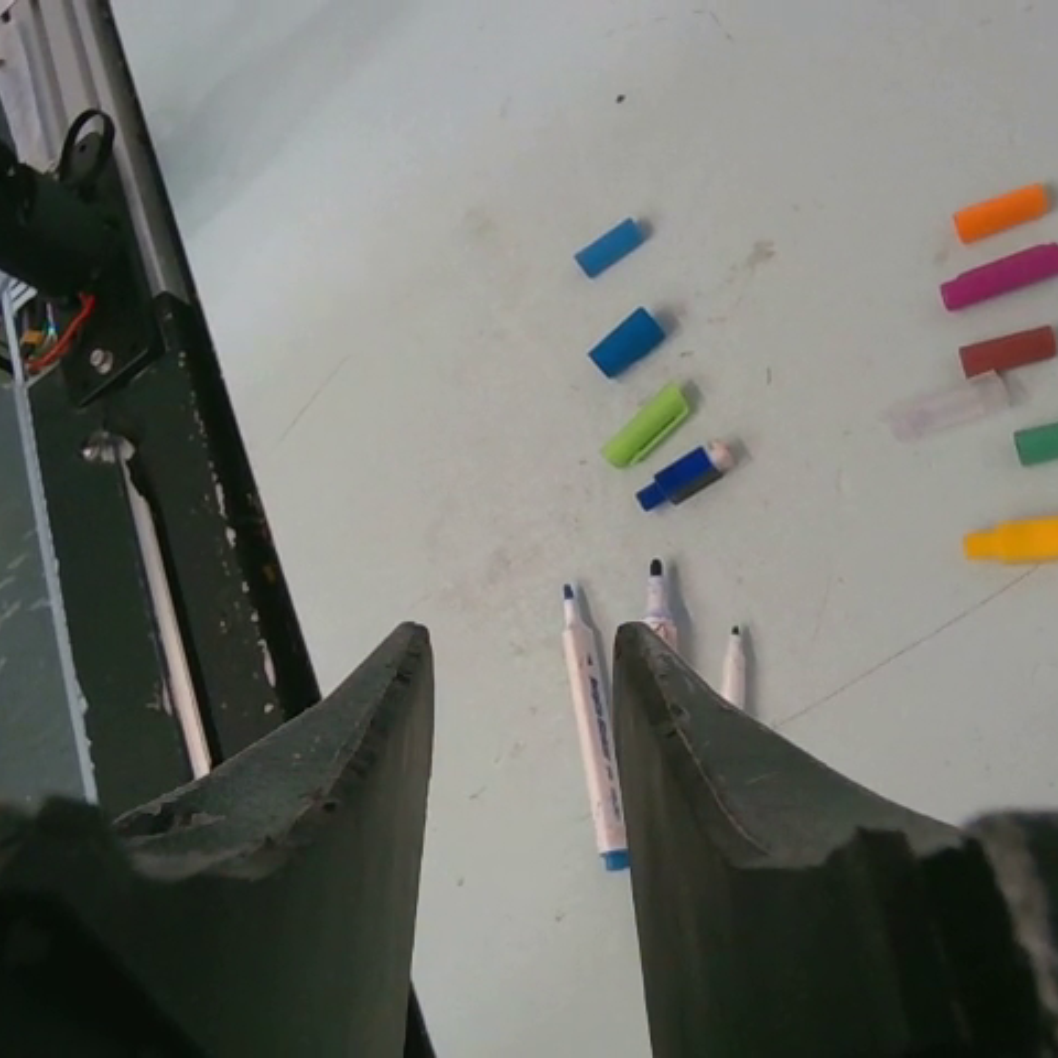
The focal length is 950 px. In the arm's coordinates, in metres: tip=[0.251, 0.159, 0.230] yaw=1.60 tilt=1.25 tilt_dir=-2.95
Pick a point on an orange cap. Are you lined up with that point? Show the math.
Orange cap: pixel (995, 214)
Spot straight below the gripper: (796, 762)
Error right in the picture: about 0.094 m
Error up in the picture: about 0.193 m
Picture right, in the arm's axes = (cos(yaw), sin(yaw)) = (cos(1.60), sin(1.60)) = (-0.029, 1.000)
Picture up, in the arm's axes = (-sin(yaw), cos(yaw)) = (-1.000, -0.029)
Move = error right * picture right + error up * picture up = 0.094 * (-0.029, 1.000) + 0.193 * (-1.000, -0.029) = (-0.196, 0.088) m
Target = tip + move = (0.251, 0.159) + (-0.196, 0.088) = (0.055, 0.247) m
Distance to move = sqrt((-0.196)^2 + 0.088^2) = 0.215 m
Lined up (within 0.02 m)? 0.215 >= 0.02, so no
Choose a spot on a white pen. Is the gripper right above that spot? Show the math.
White pen: pixel (578, 638)
Spot straight below the gripper: (796, 762)
Error right in the picture: about -0.080 m
Error up in the picture: about 0.052 m
Picture right, in the arm's axes = (cos(yaw), sin(yaw)) = (cos(1.60), sin(1.60)) = (-0.029, 1.000)
Picture up, in the arm's axes = (-sin(yaw), cos(yaw)) = (-1.000, -0.029)
Move = error right * picture right + error up * picture up = -0.080 * (-0.029, 1.000) + 0.052 * (-1.000, -0.029) = (-0.050, -0.082) m
Target = tip + move = (0.251, 0.159) + (-0.050, -0.082) = (0.201, 0.077) m
Distance to move = sqrt((-0.050)^2 + (-0.082)^2) = 0.096 m
Lined up (within 0.02 m)? 0.096 >= 0.02, so no
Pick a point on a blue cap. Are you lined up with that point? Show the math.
Blue cap: pixel (638, 331)
Spot straight below the gripper: (796, 762)
Error right in the picture: about -0.046 m
Error up in the picture: about 0.178 m
Picture right, in the arm's axes = (cos(yaw), sin(yaw)) = (cos(1.60), sin(1.60)) = (-0.029, 1.000)
Picture up, in the arm's axes = (-sin(yaw), cos(yaw)) = (-1.000, -0.029)
Move = error right * picture right + error up * picture up = -0.046 * (-0.029, 1.000) + 0.178 * (-1.000, -0.029) = (-0.177, -0.051) m
Target = tip + move = (0.251, 0.159) + (-0.177, -0.051) = (0.074, 0.108) m
Distance to move = sqrt((-0.177)^2 + (-0.051)^2) = 0.184 m
Lined up (within 0.02 m)? 0.184 >= 0.02, so no
